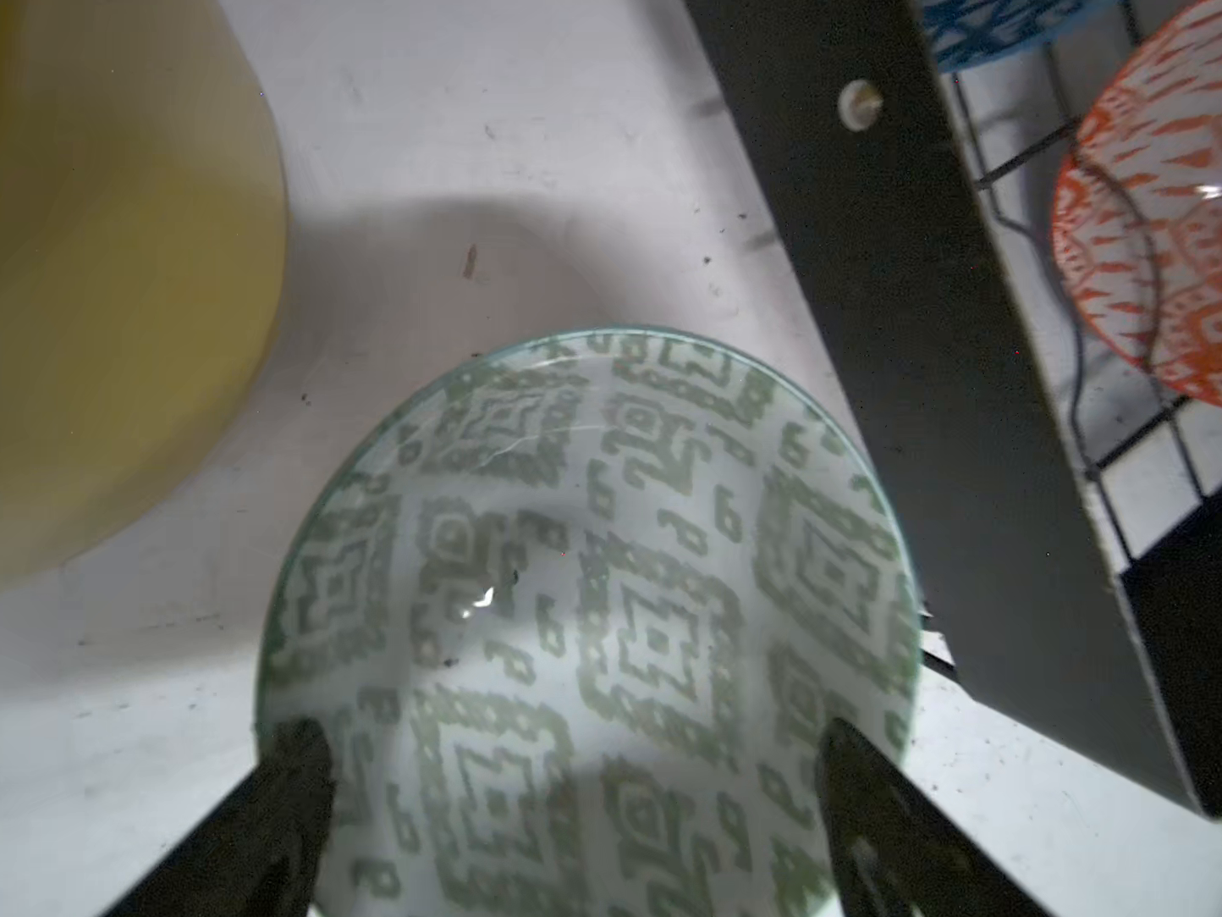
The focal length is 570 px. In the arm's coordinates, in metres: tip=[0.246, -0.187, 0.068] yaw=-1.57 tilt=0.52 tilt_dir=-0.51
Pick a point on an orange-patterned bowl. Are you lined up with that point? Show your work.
Orange-patterned bowl: at (1218, 218)
Where the gripper would land: (502, 619)
Error right in the image: about 0.223 m
Error up in the image: about 0.108 m
Image right, in the arm's axes = (cos(yaw), sin(yaw)) = (cos(-1.57), sin(-1.57)) = (0.001, -1.000)
Image up, in the arm's axes = (-sin(yaw), cos(yaw)) = (1.000, 0.001)
Move = error right * image right + error up * image up = 0.223 * (0.001, -1.000) + 0.108 * (1.000, 0.001) = (0.108, -0.223) m
Target = tip + move = (0.246, -0.187) + (0.108, -0.223) = (0.354, -0.410) m
Distance to move = sqrt(0.108^2 + (-0.223)^2) = 0.248 m
Lined up (within 0.02 m)? 0.248 >= 0.02, so no
